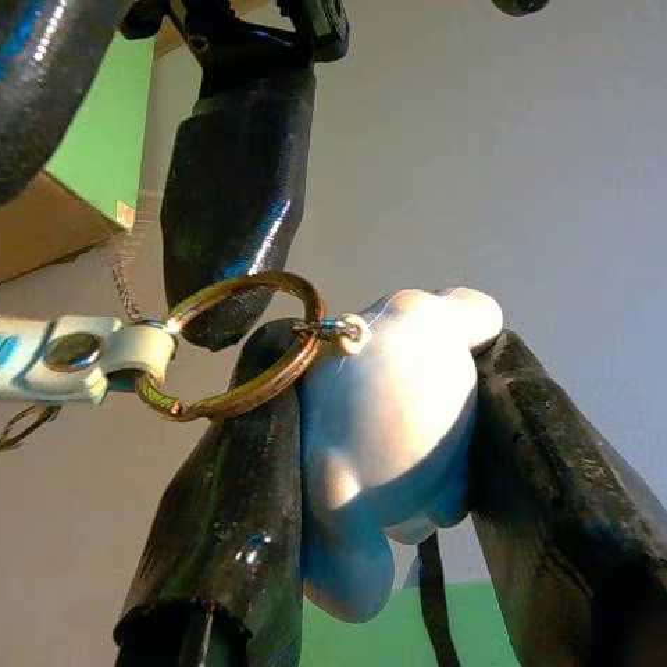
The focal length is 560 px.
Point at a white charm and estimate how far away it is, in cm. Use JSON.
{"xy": [391, 430], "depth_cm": 7.2}
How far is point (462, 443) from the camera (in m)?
0.076
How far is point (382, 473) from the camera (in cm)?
7.2
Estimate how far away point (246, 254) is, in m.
0.114
